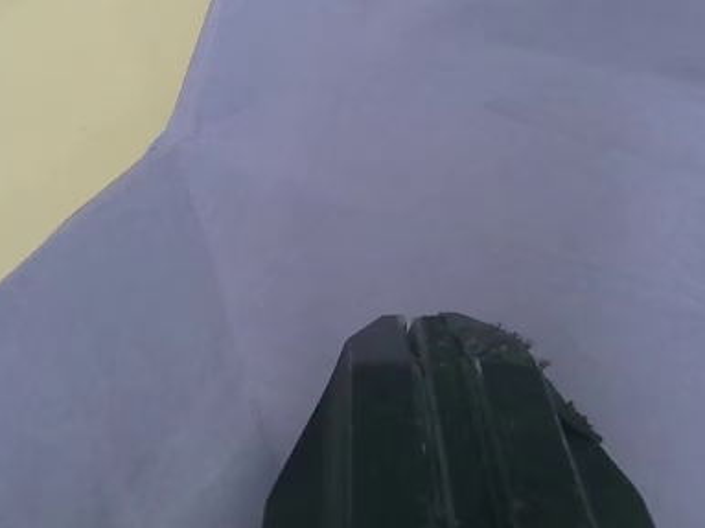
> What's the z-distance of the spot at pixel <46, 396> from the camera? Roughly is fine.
Approximately 0.09 m
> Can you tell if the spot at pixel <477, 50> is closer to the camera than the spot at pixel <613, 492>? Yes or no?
No
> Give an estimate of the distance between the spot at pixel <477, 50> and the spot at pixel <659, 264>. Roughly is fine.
Approximately 0.05 m
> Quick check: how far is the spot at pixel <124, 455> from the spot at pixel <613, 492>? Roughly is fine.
Approximately 0.06 m
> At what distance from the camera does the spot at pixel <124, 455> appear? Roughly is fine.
Approximately 0.09 m
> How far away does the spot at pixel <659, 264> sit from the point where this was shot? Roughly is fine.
Approximately 0.10 m
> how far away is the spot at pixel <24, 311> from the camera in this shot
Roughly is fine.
Approximately 0.10 m
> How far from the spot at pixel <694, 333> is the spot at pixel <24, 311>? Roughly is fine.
Approximately 0.09 m
